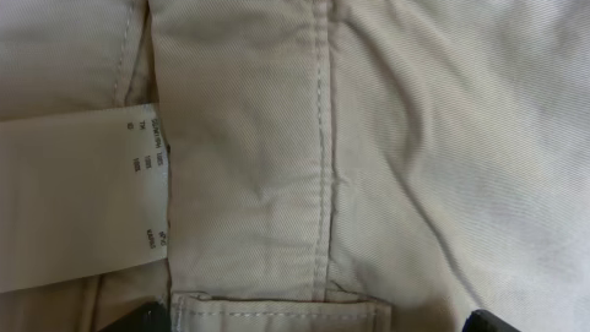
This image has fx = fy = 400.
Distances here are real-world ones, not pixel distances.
distance from point 483,311 to point 39,237: 4.2 inches
sensor-to-point 483,311 distance: 3.4 inches
est. distance point 507,163 to point 205,184: 3.2 inches
